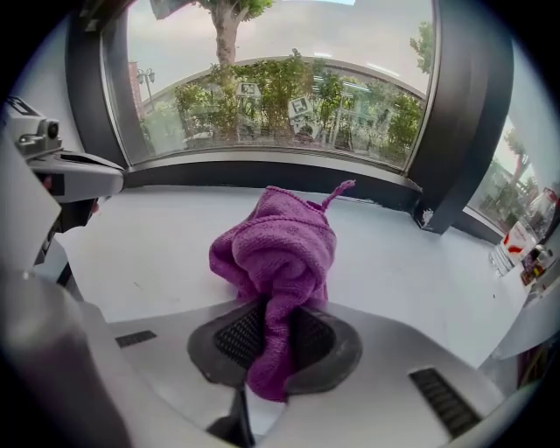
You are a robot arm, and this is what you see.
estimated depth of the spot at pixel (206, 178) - 9 in.
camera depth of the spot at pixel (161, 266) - 5 in.
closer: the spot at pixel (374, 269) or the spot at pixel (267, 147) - The spot at pixel (374, 269).
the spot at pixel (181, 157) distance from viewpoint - 10 in.
